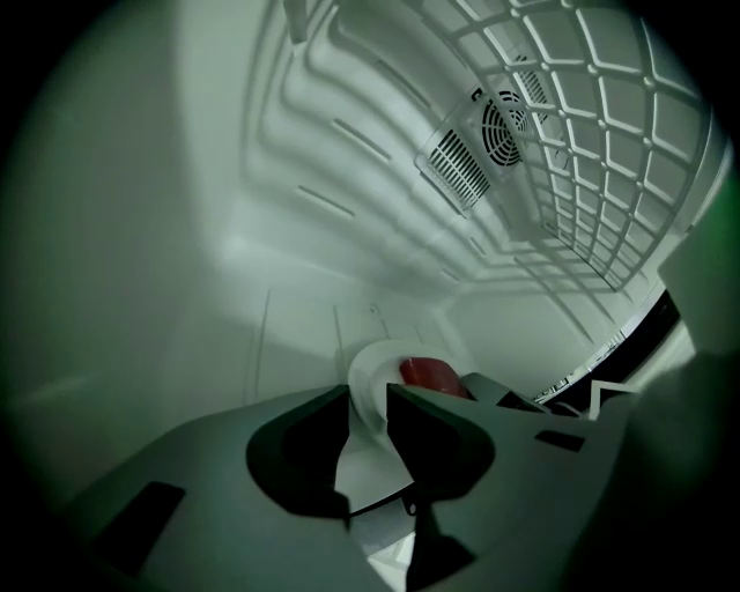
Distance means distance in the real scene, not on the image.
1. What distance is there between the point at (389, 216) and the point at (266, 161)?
Estimated: 4.7 inches.
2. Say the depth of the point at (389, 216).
Roughly 6.5 inches from the viewpoint.
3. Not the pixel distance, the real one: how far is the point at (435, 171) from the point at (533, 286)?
That's roughly 8.5 inches.
